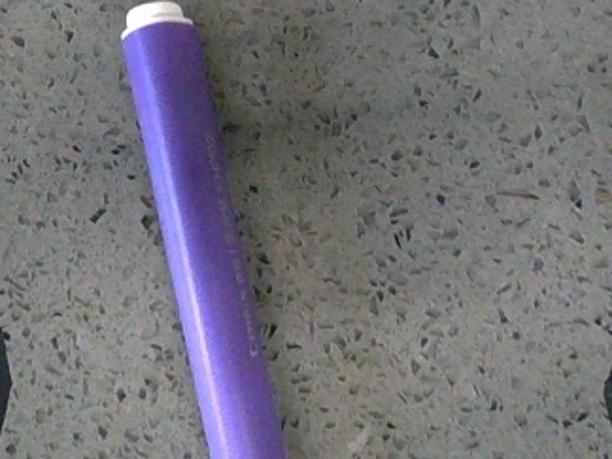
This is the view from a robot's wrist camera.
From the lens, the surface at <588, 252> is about 158 mm away.
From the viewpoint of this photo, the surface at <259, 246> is 159 mm away.
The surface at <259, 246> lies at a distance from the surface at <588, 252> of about 67 mm.
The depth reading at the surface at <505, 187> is 158 mm.
